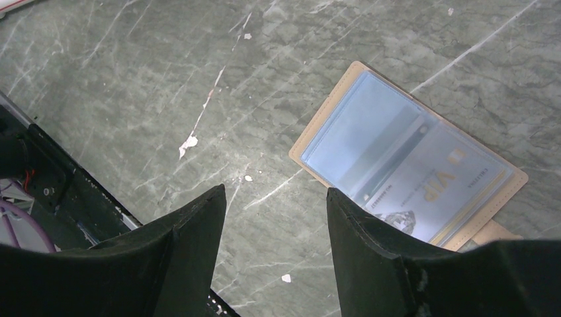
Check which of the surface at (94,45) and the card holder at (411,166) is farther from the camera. The surface at (94,45) is the more distant one.
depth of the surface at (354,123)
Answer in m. 0.243 m from the camera.
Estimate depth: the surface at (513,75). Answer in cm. Close to 20.9 cm.
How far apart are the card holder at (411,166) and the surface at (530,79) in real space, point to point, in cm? My estimate is 10.3 cm.
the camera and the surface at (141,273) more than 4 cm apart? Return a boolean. true
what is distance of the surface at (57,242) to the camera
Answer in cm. Depth: 40.7 cm.
